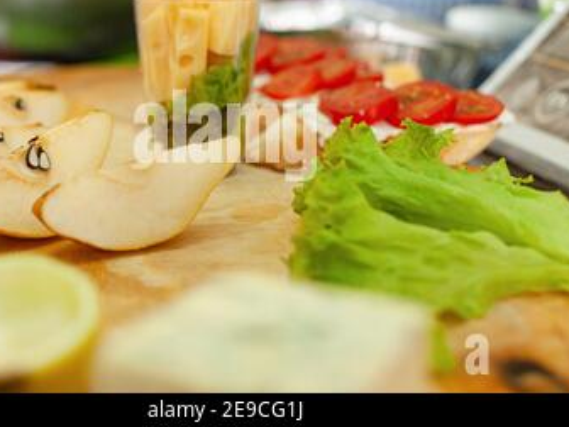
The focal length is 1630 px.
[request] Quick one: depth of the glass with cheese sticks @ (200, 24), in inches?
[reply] The glass with cheese sticks @ (200, 24) sits about 25.7 inches away.
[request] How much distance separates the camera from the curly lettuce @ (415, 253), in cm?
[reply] It's roughly 50.9 centimeters from the lens.
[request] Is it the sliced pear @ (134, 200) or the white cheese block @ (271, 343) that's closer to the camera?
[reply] The white cheese block is nearer the lens.
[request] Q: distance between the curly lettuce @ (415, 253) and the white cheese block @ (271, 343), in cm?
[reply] 12.0 centimeters
